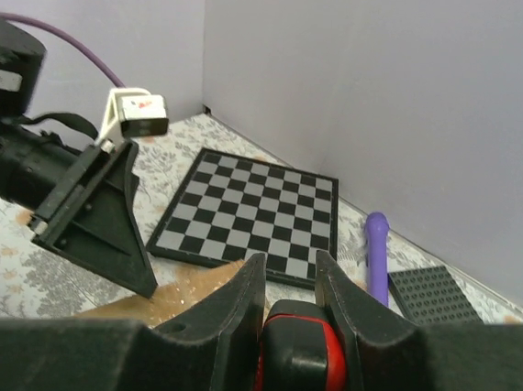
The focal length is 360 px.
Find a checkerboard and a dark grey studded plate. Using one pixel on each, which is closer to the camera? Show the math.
Checkerboard: pixel (237, 207), depth: about 68.3 cm
Dark grey studded plate: pixel (428, 297), depth: about 61.6 cm
Depths: 61.6 < 68.3
Answer: dark grey studded plate
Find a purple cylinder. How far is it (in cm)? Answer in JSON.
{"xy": [376, 225], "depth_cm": 69.7}
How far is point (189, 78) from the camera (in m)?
0.91
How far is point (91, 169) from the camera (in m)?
0.29
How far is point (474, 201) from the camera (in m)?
0.65
